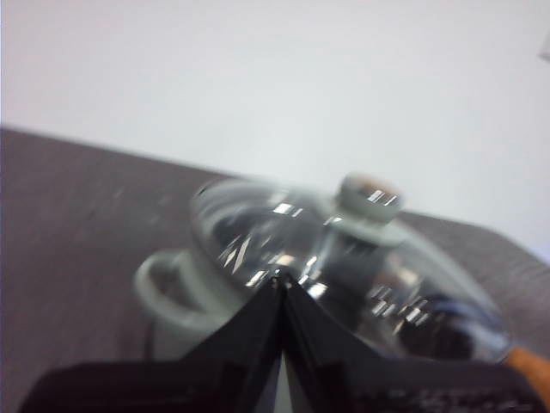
Q1. What depth does the camera see the spot at pixel (53, 36) at? Round it.
A1. 25 in

Q2. Estimate the distance between the camera and the spot at pixel (39, 70). Round it.
A2. 26 in

Q3. Estimate the camera's range to the spot at pixel (328, 68). Round it.
A3. 31 in

Q4. Which one is closer to the lens, the spot at pixel (416, 388) or the spot at pixel (225, 309), in this image?
A4. the spot at pixel (416, 388)

